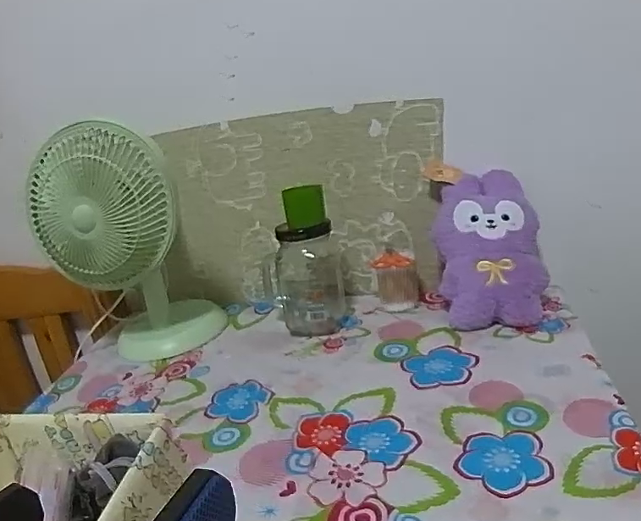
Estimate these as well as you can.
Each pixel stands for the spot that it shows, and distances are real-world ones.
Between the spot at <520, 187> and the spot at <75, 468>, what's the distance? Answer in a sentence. In the real scene, the spot at <520, 187> and the spot at <75, 468> are separated by 621 millimetres, point to point.
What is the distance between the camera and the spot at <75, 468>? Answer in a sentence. The camera sees the spot at <75, 468> at a depth of 370 millimetres.
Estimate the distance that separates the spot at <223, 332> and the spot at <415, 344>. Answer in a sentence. distance from the spot at <223, 332> to the spot at <415, 344> is roughly 280 millimetres
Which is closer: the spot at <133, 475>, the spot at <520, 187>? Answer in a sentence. Of the spot at <133, 475> and the spot at <520, 187>, the lower depth value goes to the spot at <133, 475>.
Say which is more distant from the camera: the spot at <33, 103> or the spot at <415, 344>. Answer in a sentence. Measured from the camera, the farther of the spot at <33, 103> and the spot at <415, 344> is the spot at <33, 103>.
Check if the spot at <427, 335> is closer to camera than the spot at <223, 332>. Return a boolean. True
